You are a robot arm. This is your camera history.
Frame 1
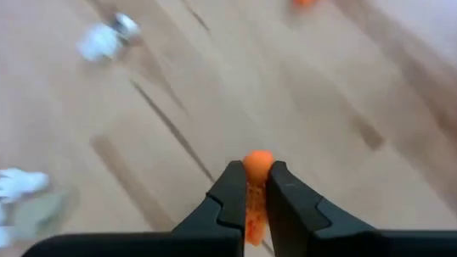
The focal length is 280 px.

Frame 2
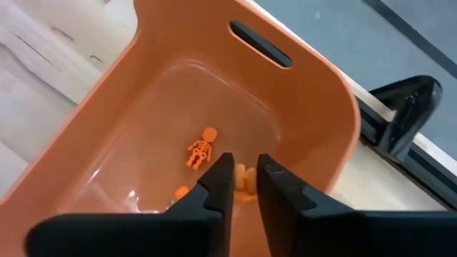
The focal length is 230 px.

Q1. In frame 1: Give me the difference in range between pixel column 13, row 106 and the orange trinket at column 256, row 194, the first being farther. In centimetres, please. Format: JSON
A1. {"answer_cm": 8.0}

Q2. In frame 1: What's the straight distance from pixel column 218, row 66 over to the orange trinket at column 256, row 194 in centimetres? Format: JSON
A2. {"answer_cm": 9.0}

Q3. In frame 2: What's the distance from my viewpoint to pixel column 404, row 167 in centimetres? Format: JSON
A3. {"answer_cm": 19.3}

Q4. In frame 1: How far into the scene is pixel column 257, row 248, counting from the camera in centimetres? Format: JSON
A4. {"answer_cm": 14.8}

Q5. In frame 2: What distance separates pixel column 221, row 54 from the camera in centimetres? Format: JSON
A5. {"answer_cm": 17.1}

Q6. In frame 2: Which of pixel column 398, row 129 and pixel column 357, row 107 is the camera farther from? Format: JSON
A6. {"answer": "pixel column 398, row 129"}

